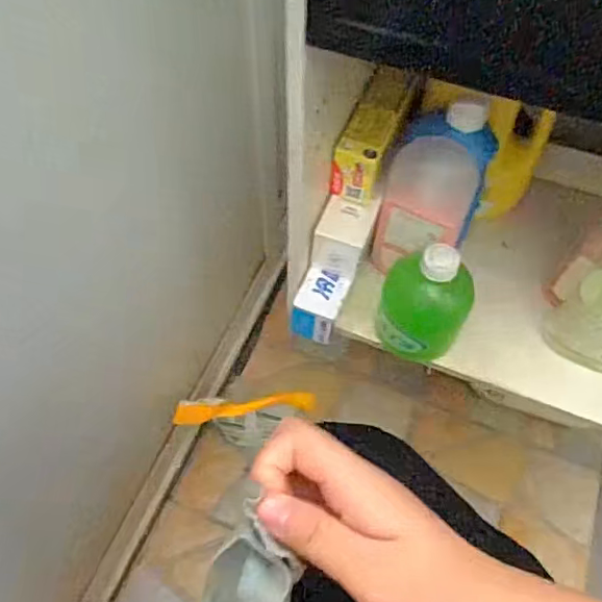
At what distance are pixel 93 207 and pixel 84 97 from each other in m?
0.112

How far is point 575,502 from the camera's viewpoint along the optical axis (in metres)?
0.869

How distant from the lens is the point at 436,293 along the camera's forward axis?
0.521 metres

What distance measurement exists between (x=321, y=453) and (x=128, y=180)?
497 millimetres

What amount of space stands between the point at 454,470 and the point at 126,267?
602mm

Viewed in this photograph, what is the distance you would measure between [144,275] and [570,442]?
0.661m

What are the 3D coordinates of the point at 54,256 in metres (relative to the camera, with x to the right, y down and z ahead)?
(-0.238, -0.043, 0.568)

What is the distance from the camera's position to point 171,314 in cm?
77.6

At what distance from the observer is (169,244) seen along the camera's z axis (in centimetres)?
75.9

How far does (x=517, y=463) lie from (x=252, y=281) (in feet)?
1.639

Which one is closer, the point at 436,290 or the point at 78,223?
the point at 436,290

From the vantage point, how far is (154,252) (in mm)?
731

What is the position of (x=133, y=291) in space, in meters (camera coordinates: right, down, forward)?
(-0.198, -0.012, 0.696)

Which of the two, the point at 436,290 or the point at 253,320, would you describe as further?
the point at 253,320

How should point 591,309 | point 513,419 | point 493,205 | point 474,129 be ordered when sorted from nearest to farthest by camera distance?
point 474,129 → point 591,309 → point 493,205 → point 513,419

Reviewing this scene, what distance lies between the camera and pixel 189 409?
0.712 meters

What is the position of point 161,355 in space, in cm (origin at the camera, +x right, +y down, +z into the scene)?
(-18.2, 7.1, 76.9)

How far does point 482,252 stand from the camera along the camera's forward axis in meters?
0.682

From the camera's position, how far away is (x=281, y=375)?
970 mm

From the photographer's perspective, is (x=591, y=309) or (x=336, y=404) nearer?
(x=591, y=309)

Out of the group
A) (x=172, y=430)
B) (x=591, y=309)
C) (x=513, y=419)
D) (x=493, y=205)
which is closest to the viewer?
(x=591, y=309)

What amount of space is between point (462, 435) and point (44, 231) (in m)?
0.694

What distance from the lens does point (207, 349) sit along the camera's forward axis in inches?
34.31
